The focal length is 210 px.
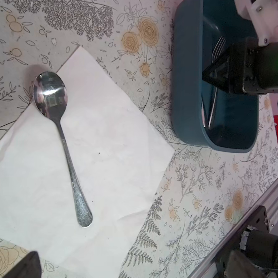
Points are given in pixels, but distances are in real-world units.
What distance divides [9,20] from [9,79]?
2.14 inches

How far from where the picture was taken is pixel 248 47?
0.277m

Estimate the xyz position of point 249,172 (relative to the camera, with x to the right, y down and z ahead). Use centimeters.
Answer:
(25.2, 7.2, 47.8)

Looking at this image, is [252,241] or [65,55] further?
[252,241]

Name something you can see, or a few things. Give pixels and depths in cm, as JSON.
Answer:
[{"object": "paper napkin", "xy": [110, 146], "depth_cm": 26.6}]

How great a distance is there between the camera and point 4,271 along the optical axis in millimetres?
195

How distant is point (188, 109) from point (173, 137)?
60mm

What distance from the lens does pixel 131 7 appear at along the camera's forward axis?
29.7 cm

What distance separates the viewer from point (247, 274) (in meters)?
0.077

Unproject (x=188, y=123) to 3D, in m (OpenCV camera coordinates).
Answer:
(0.068, -0.020, 0.294)

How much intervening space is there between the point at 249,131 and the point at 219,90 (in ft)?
0.302

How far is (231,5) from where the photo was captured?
0.366 meters

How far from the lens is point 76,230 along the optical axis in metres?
0.236

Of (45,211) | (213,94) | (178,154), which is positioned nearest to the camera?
(45,211)

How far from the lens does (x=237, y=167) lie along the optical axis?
44.5cm

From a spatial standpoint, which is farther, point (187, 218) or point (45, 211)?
point (187, 218)

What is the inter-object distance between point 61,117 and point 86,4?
0.438ft

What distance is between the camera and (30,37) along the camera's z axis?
0.712ft
